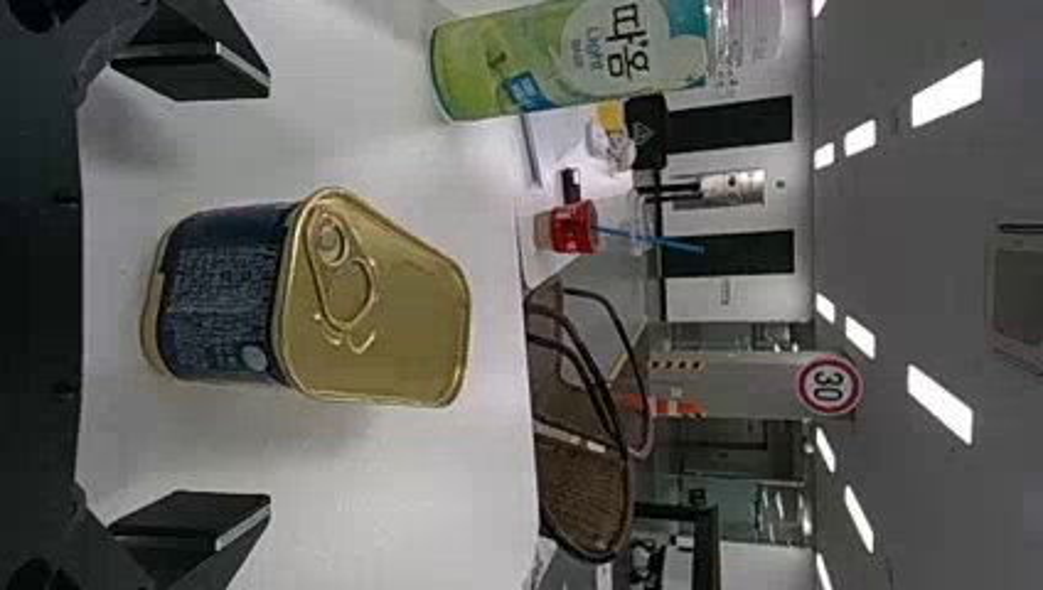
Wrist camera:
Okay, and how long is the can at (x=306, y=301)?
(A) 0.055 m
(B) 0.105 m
(B) 0.105 m
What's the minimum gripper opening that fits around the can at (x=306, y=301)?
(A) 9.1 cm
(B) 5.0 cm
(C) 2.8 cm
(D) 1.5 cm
(B) 5.0 cm
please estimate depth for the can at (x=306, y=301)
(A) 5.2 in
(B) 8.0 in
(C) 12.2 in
(A) 5.2 in
